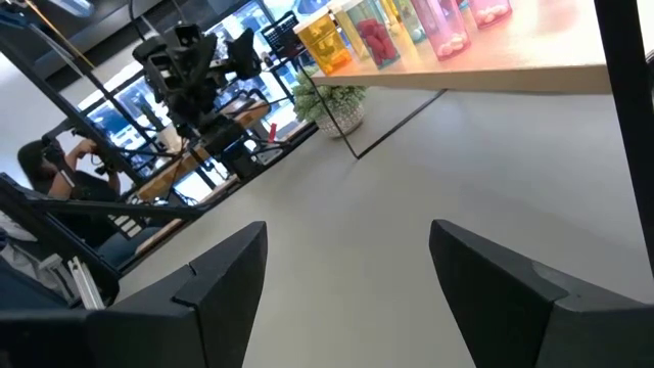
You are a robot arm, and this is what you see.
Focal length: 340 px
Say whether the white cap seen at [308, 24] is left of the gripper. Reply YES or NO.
YES
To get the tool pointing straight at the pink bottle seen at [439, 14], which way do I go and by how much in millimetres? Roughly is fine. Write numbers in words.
right sixty millimetres / up eighty millimetres
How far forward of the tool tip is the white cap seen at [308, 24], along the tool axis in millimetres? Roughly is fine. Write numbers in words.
three hundred twenty-three millimetres
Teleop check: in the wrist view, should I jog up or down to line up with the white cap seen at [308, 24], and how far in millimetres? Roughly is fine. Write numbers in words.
up ninety millimetres
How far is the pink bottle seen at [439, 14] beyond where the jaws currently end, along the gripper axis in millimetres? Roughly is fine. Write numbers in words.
one hundred thirty-two millimetres
